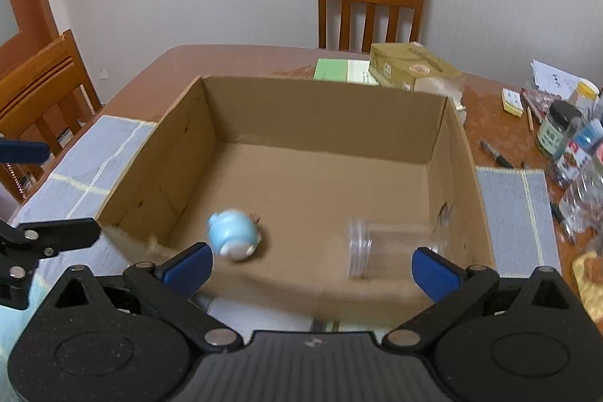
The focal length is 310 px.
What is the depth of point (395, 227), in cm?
32.0
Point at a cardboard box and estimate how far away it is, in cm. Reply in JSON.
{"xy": [311, 155], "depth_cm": 39.0}
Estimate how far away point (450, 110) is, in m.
0.29
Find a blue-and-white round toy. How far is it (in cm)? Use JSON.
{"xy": [234, 236], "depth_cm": 26.5}
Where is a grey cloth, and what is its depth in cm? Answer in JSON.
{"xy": [517, 206], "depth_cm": 32.9}
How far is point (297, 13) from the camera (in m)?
1.08
